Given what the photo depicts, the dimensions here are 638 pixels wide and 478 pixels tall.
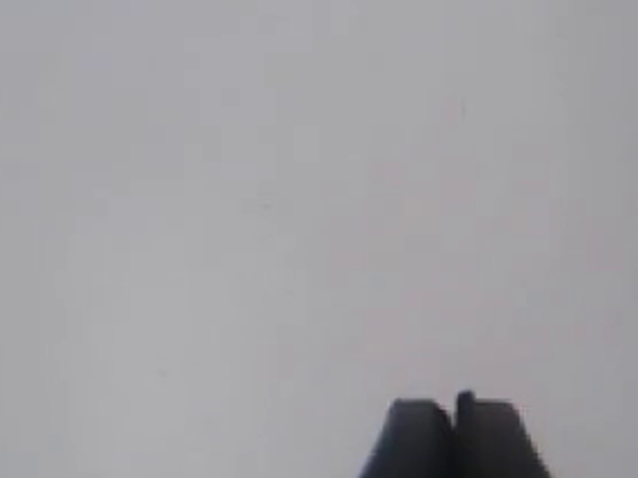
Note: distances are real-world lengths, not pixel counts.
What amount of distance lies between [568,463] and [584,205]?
100mm

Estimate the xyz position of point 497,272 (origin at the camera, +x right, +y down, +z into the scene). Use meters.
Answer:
(0.071, 0.013, 0.441)

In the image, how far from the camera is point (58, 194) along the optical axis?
48.1 cm

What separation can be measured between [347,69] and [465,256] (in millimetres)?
93

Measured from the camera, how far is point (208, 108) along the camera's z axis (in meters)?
0.47

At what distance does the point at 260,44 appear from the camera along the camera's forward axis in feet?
1.56

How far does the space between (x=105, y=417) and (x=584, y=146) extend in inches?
8.64

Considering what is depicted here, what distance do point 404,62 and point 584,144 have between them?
82 mm

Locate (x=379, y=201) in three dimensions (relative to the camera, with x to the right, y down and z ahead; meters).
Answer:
(0.024, -0.015, 0.454)

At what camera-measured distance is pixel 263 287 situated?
18.03 inches

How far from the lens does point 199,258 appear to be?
1.526ft

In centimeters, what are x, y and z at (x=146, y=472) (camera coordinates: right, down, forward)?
(-6.6, 9.1, 45.6)

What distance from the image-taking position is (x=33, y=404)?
469 mm

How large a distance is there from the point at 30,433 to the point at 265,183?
13.5 cm

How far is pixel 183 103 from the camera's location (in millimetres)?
477

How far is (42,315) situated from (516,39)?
224 millimetres

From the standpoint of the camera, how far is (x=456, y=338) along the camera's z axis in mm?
440

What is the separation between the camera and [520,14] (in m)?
0.46
